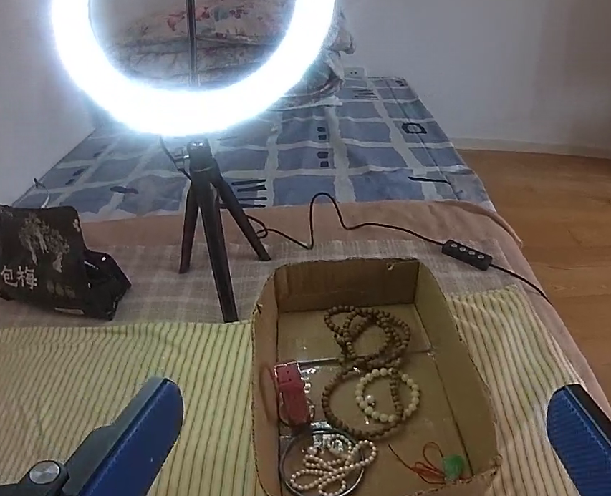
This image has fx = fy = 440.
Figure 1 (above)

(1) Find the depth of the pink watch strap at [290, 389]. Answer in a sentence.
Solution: It's 34cm away.
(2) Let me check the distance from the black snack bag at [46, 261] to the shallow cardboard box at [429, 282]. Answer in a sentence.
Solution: I get 45cm.
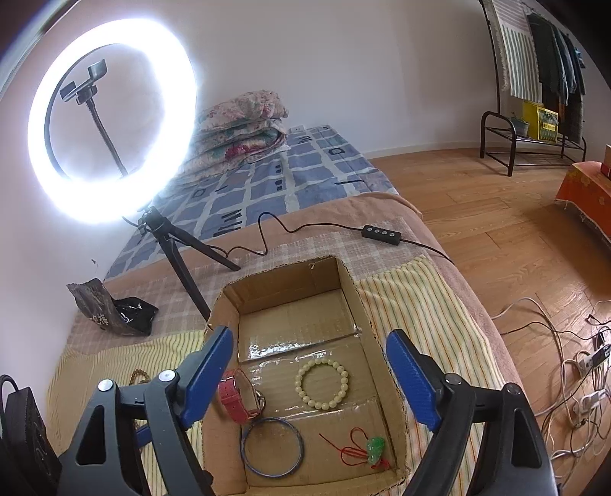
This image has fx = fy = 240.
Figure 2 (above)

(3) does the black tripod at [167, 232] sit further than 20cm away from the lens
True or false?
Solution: True
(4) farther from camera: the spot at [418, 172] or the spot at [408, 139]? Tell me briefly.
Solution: Looks like the spot at [408, 139].
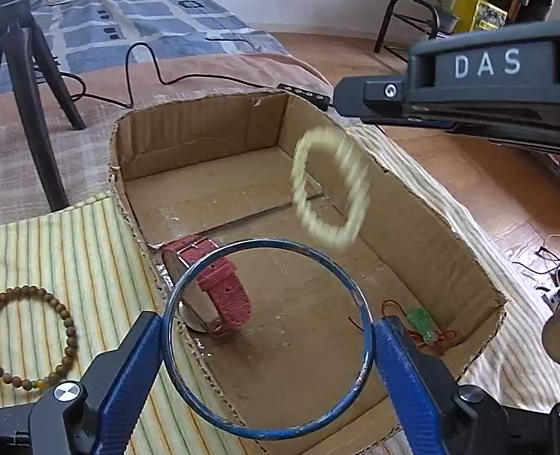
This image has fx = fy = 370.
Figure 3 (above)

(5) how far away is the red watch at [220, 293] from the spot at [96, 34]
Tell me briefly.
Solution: About 65cm apart.
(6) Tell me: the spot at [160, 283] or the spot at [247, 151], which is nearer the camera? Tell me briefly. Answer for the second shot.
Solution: Going with the spot at [160, 283].
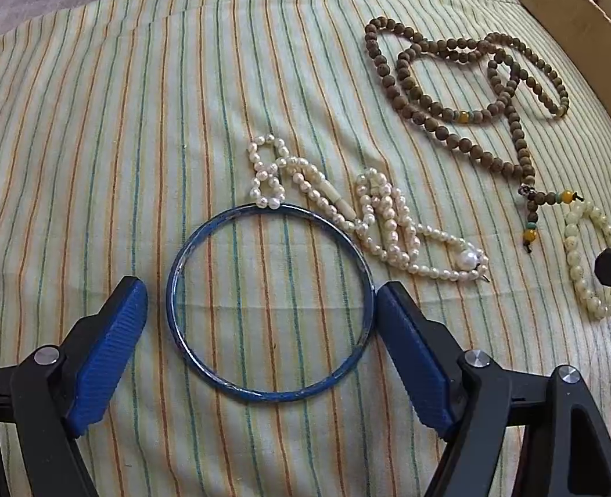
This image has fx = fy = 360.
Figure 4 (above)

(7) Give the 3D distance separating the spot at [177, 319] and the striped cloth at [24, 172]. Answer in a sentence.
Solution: My estimate is 9cm.
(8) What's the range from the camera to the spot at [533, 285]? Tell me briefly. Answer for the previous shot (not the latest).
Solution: 78cm or so.
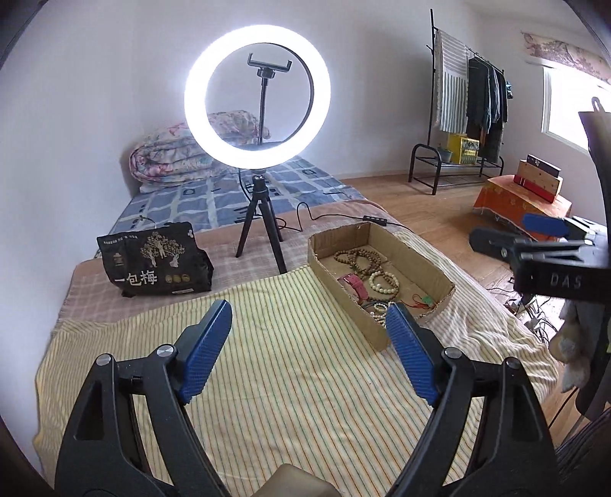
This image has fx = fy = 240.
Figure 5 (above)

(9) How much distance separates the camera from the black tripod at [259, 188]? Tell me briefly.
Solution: Maybe 43cm.
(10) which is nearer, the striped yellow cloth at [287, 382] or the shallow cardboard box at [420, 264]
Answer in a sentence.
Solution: The closer one is the striped yellow cloth.
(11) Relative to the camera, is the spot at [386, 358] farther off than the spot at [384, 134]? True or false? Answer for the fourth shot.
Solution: False
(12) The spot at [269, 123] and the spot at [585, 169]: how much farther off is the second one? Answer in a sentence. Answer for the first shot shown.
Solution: My estimate is 47cm.
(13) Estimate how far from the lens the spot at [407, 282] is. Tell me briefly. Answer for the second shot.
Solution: 30cm or so.
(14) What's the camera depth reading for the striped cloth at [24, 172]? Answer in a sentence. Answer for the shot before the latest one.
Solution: It's roughly 11cm from the lens.
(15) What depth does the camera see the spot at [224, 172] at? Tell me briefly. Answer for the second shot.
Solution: 98cm from the camera.
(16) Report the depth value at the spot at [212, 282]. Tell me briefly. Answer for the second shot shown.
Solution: Estimated at 42cm.
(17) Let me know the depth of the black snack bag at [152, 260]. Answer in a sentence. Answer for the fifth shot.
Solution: That's 38cm.
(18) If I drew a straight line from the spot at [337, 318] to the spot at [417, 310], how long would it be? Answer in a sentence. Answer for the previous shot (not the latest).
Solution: It's about 3cm.
